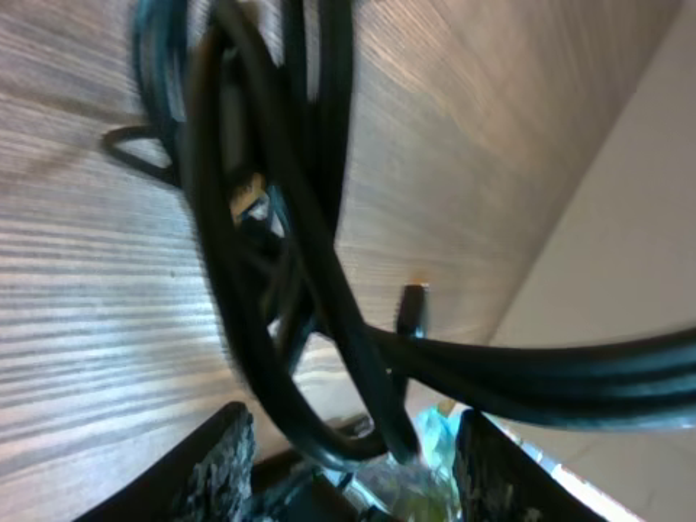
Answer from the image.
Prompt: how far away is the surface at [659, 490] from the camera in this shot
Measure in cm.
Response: 72

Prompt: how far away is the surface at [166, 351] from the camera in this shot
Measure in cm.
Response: 28

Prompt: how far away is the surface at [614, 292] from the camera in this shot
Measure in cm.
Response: 77

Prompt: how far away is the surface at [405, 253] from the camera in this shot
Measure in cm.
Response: 44

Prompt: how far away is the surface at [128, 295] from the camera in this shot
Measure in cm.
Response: 24

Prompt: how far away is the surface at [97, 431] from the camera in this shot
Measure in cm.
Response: 27

